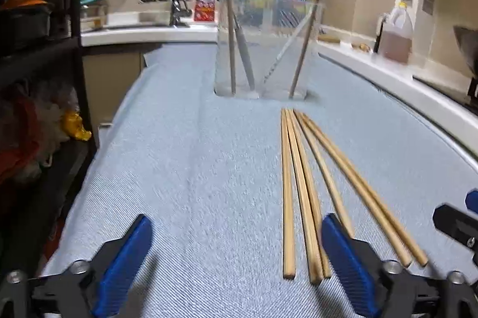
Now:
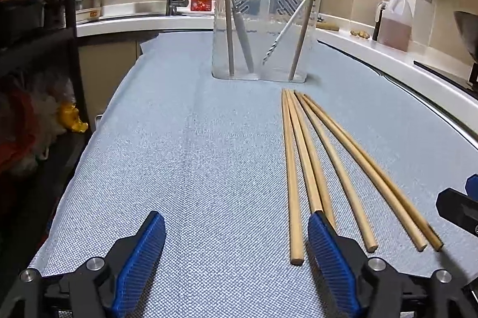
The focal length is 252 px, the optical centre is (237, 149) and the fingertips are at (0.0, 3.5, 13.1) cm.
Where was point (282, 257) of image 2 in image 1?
[275, 273]
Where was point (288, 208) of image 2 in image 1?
[283, 227]
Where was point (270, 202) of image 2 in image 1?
[266, 221]
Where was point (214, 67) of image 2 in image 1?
[216, 83]
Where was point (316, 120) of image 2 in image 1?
[313, 141]
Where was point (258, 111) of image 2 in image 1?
[258, 131]
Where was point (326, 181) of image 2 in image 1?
[320, 202]
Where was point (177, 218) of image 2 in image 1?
[182, 234]
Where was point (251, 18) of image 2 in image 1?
[254, 30]
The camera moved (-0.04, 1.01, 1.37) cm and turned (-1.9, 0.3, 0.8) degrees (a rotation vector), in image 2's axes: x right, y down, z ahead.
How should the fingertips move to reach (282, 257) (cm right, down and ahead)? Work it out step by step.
Same point in image 1: (275, 273)
Lens distortion: too large to triangulate
Estimated depth ~ 11.4 cm
Right of the camera ~ 2.2 cm
Down from the camera ~ 5.3 cm
Offset = (right, down, depth) - fingertips = (2.2, 5.3, 11.4) - (0.0, 3.5, 13.1) = (2.2, 1.8, -1.7) cm
Would the fingertips close on that exact spot? maybe
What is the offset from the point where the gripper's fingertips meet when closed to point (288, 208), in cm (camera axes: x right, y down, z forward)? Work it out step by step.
Same point in image 1: (283, 227)
Lens distortion: small
Corrected for the turn = (283, 227) rotated by (1.9, -0.3, -0.8) degrees = (282, 217)
Shift in y = 217 - 208 = 9 px, too small to triangulate
Estimated depth ~ 14.4 cm
Right of the camera ~ 3.0 cm
Down from the camera ~ 3.5 cm
Offset = (right, down, depth) - fingertips = (3.0, 3.5, 14.4) - (0.0, 3.5, 13.1) = (3.0, 0.0, 1.3) cm
Would the fingertips close on that exact spot? maybe
